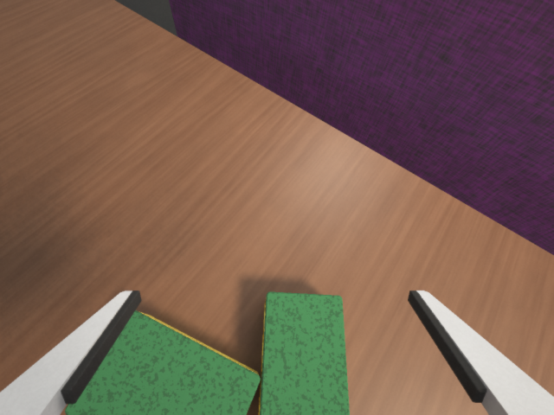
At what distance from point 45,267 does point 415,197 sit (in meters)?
0.393

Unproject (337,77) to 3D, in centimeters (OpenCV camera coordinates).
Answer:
(13.2, -28.5, 62.1)

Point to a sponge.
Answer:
(303, 355)

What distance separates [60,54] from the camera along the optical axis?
0.397m

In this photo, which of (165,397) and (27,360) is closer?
(165,397)

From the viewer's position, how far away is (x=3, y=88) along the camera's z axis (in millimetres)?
362

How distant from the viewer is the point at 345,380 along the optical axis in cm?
21.2

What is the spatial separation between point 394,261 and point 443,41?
1.274 feet

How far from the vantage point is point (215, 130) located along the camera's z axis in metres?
0.358

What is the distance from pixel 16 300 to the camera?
254 mm

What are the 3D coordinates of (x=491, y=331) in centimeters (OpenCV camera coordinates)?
(20.6, 11.9, 27.3)

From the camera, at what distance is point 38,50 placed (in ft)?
1.306

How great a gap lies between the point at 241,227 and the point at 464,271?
0.783 feet

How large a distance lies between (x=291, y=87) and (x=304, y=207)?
0.507 meters

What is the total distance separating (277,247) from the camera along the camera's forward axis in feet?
0.966

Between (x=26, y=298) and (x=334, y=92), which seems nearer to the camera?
(x=26, y=298)

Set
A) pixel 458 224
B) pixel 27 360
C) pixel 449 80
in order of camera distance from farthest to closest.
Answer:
pixel 449 80 > pixel 458 224 > pixel 27 360

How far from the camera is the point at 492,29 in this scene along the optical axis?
41.0cm
